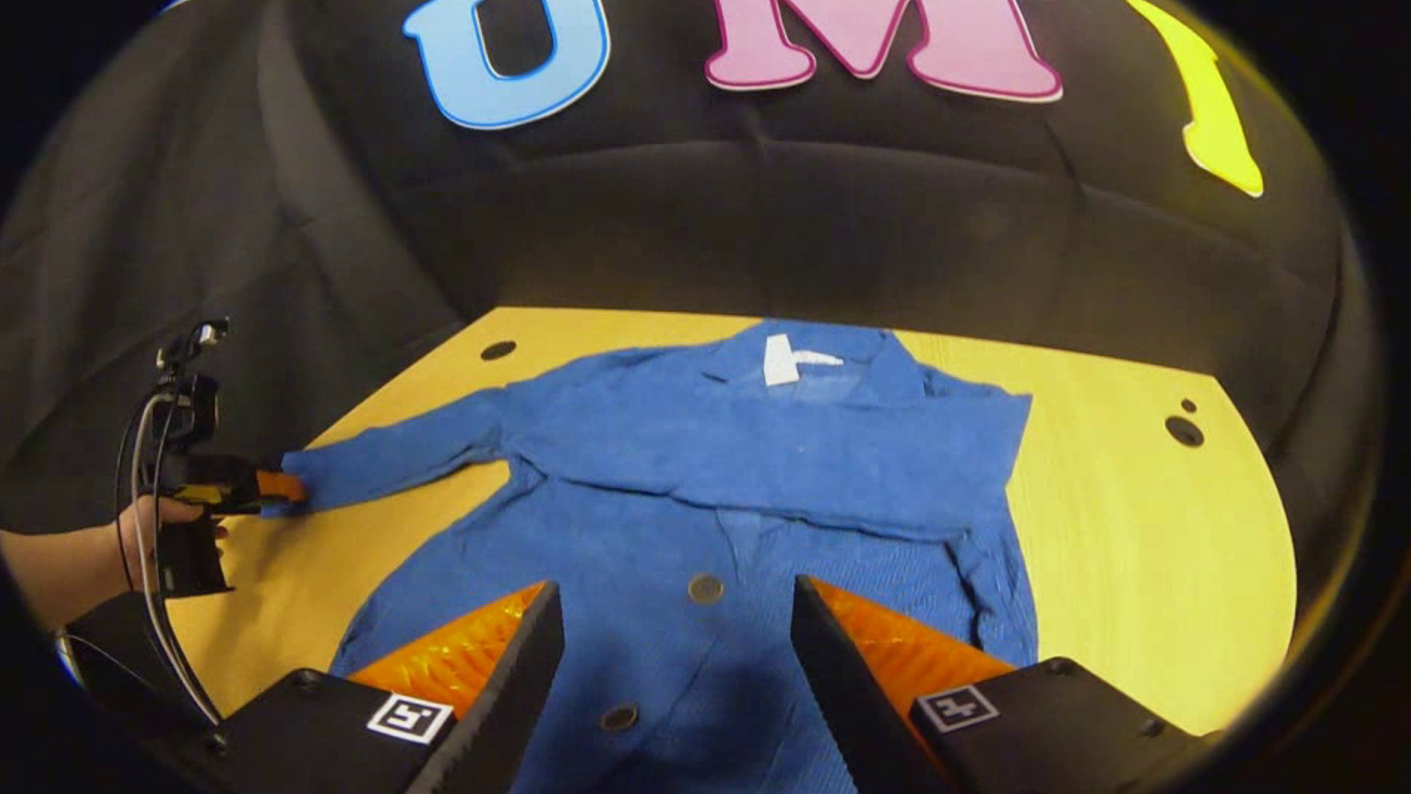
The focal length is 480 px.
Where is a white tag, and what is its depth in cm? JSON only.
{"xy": [779, 361], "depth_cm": 48.7}
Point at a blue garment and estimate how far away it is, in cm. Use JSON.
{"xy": [695, 469], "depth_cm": 35.5}
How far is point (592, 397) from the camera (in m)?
0.47
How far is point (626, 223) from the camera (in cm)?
56.1
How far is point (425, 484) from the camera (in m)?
0.41
